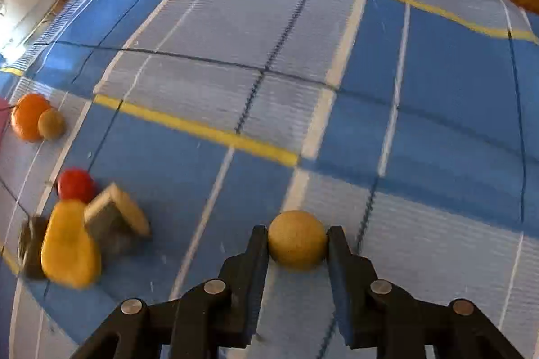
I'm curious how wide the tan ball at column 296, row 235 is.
About 1 inch.

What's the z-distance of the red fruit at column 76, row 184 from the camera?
Approximately 5 inches.

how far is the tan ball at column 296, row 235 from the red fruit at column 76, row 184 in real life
Roughly 5 inches in a straight line.

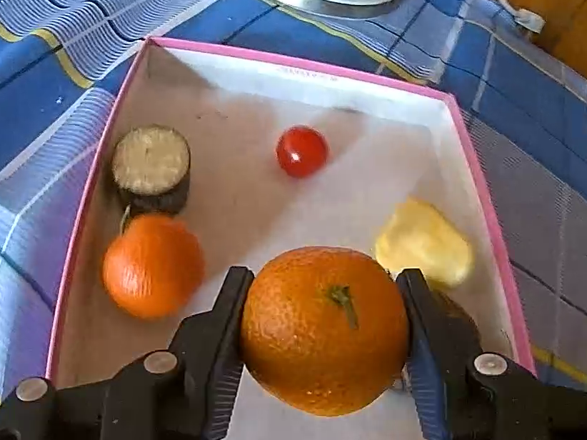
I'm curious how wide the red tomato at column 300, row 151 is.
About 1 inch.

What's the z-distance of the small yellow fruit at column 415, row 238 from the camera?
Approximately 7 inches.

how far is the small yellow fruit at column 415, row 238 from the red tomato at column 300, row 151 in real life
Roughly 3 inches in a straight line.

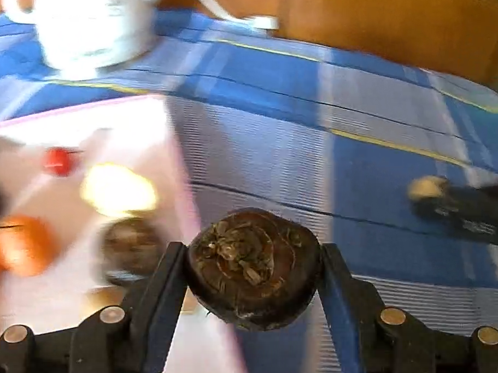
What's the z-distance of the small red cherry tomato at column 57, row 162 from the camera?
Approximately 9 inches.

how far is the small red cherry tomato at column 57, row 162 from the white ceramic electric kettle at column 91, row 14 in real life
Roughly 7 inches in a straight line.

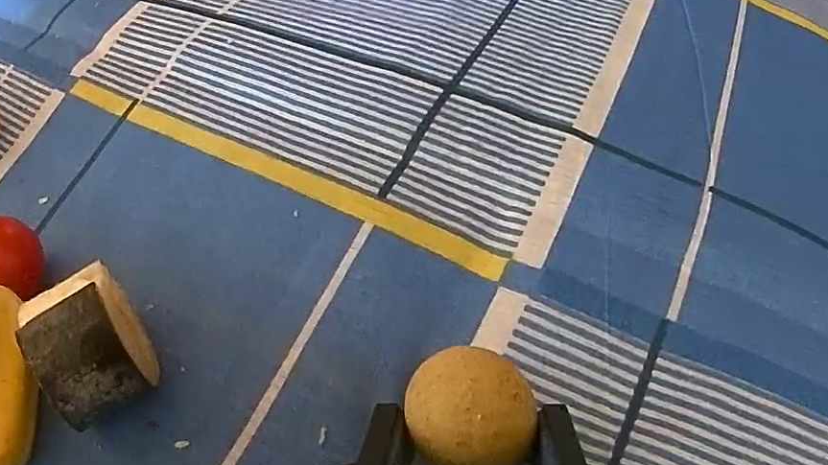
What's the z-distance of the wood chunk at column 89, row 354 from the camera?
Approximately 4 inches.

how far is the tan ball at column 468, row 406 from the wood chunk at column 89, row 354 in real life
Roughly 3 inches in a straight line.

